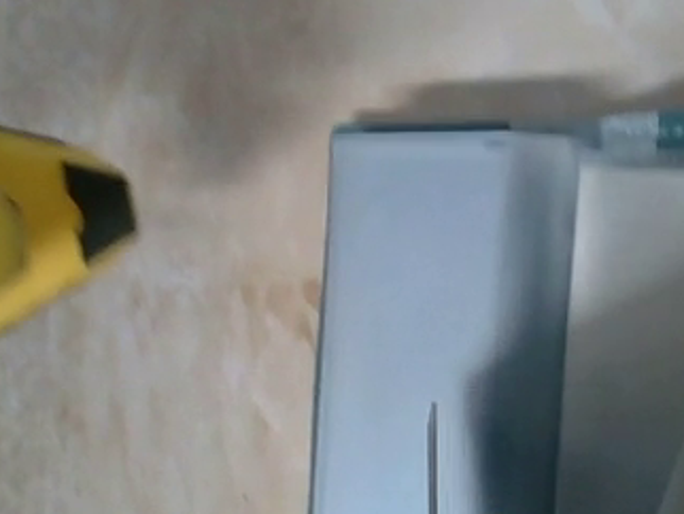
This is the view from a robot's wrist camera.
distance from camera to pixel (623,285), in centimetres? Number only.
11.5
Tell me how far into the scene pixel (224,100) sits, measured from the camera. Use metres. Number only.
0.261
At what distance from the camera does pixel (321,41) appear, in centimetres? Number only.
21.2
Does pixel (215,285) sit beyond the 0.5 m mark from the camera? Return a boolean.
false
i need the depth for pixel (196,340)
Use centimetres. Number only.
27.8
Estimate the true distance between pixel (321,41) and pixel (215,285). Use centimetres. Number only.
9.0
